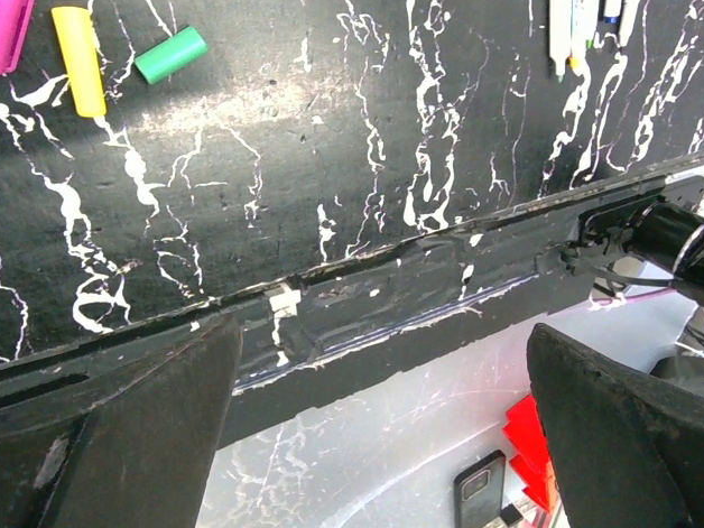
(1) Depth estimate for the pink cap at (5,15), please.
Solution: approx. 177mm
(2) How far does the white pen at (558,15) sit to either side of the jaws?
Solution: 113mm to the right
(3) Horizontal alignment with the pink cap at (5,15) requires moving which way, left or right?
Solution: left
(4) Sideways move to line up with the green cap at (183,48), please.
Solution: 89mm to the left
(5) fingertips—the yellow cap at (70,17) distance?
Solution: approx. 171mm
